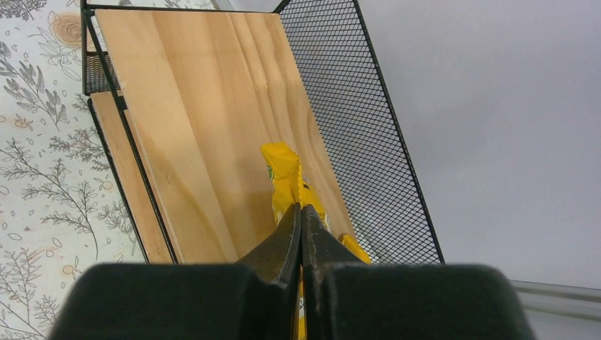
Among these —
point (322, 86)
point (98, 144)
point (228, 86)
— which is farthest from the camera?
point (98, 144)

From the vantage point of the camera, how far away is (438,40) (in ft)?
0.999

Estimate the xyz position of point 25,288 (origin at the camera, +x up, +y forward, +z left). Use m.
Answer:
(-0.106, 0.280, 0.257)

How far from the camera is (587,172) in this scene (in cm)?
28.3

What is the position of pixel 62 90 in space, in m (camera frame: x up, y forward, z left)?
(0.089, 0.322, 0.256)

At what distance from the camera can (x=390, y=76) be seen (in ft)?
1.182

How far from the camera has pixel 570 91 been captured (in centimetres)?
25.8

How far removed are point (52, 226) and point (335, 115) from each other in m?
0.295

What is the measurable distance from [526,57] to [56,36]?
1.538 ft

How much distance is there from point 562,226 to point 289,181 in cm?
34.0

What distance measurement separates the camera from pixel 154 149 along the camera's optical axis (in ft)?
0.678

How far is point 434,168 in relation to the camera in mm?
393

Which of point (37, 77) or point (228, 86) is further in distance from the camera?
point (37, 77)

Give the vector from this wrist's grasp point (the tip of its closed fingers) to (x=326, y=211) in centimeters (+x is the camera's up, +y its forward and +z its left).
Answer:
(-1.5, 12.4, -2.1)

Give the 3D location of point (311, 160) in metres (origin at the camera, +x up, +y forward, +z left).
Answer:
(0.012, 0.276, -0.007)

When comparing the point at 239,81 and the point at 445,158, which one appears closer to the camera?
the point at 239,81

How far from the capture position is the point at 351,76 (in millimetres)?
242

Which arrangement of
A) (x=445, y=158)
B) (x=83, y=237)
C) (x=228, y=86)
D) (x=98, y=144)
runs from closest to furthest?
(x=228, y=86) < (x=83, y=237) < (x=98, y=144) < (x=445, y=158)

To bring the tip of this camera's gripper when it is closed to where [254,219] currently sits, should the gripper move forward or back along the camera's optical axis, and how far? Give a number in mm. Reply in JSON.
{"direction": "forward", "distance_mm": 86}

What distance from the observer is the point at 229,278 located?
0.033 meters

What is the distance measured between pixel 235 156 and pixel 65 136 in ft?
0.696

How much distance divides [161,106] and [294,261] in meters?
0.179

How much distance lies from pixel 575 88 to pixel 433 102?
0.398 ft

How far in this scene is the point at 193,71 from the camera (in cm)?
23.1

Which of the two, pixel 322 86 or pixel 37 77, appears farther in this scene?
pixel 37 77

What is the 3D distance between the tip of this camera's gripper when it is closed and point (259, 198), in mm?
98

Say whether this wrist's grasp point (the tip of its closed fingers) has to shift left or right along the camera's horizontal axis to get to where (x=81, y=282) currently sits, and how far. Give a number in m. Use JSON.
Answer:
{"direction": "left", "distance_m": 0.023}
